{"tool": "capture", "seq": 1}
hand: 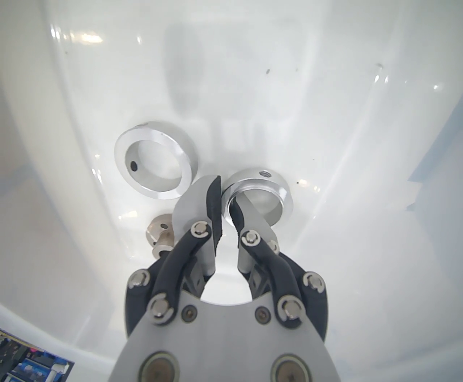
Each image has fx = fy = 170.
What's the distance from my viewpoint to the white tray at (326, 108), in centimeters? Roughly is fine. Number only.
9
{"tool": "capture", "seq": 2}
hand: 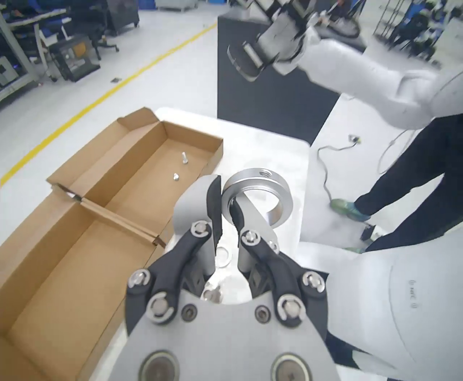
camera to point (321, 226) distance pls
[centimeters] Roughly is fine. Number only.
124
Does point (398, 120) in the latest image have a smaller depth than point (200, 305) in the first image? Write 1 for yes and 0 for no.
0
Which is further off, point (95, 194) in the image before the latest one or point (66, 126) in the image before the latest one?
point (95, 194) in the image before the latest one
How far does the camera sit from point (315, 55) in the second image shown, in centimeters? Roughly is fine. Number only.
33
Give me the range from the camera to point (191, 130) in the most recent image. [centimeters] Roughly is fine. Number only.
51
